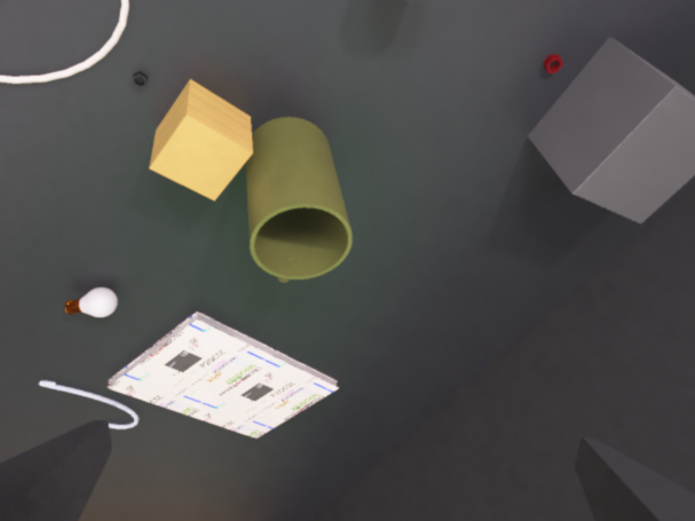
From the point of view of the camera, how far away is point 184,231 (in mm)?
486

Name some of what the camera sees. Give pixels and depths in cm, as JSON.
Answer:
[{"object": "mug", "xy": [289, 183], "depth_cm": 35.7}, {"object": "book", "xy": [222, 378], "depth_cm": 64.1}, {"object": "box", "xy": [626, 134], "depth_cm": 38.0}, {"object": "nut", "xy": [140, 84], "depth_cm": 37.9}, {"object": "bulb", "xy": [94, 302], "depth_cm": 49.6}, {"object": "cube", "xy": [202, 141], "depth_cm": 36.4}]

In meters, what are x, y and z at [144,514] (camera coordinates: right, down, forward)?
(-0.352, 0.441, 0.908)

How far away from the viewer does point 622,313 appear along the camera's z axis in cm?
61.0

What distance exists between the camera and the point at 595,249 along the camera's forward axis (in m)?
0.60

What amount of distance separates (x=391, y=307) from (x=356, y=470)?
44.7 cm

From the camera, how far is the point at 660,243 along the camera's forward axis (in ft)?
1.94

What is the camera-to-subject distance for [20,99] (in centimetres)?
37.5

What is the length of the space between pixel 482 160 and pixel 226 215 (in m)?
0.25

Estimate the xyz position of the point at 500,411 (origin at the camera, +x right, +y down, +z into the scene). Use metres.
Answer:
(0.217, 0.214, 0.732)

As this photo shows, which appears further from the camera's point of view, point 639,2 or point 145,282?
point 145,282

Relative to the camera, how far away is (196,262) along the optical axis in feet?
1.69

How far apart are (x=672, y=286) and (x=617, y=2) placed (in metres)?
0.32

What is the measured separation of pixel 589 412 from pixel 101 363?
1.888ft

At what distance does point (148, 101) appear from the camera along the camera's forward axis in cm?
39.2

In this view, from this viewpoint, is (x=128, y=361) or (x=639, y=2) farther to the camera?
(x=128, y=361)

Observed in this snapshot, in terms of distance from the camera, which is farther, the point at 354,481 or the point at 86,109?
the point at 354,481

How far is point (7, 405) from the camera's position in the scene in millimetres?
626
